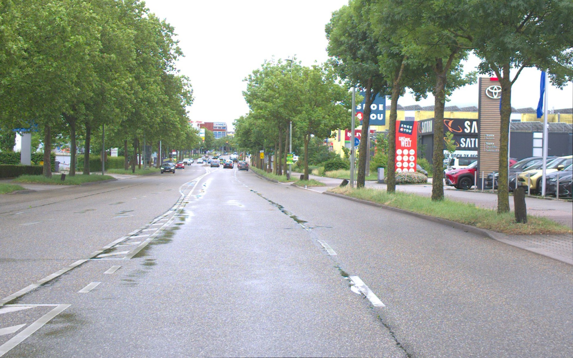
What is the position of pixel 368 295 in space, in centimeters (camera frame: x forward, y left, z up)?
(1163, -96, -136)

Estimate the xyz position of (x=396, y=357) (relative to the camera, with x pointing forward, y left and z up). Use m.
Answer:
(7.93, -0.87, -1.41)

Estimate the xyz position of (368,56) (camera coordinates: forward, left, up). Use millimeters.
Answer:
(43781, -3597, 5072)

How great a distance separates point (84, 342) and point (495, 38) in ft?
45.3

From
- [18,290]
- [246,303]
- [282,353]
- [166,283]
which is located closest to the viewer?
[282,353]

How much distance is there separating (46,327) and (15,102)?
155 ft

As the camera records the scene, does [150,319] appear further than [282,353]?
Yes

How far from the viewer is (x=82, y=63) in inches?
1999

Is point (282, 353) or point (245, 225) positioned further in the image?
point (245, 225)

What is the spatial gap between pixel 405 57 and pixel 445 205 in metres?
10.7

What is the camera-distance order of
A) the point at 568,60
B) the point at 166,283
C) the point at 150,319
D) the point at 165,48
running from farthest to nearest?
1. the point at 165,48
2. the point at 568,60
3. the point at 166,283
4. the point at 150,319

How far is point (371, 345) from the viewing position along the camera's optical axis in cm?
840

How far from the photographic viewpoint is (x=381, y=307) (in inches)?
422

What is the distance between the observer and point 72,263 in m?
14.7

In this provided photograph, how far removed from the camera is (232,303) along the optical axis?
10.5 metres

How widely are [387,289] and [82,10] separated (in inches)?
1608

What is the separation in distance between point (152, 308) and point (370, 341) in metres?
2.75

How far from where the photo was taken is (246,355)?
7.92m

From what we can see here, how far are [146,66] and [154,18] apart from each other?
246 inches

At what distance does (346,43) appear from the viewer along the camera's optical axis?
43184 millimetres

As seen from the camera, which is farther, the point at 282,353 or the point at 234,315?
the point at 234,315

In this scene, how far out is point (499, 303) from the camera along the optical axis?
10911 mm

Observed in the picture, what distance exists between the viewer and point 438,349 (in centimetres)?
830
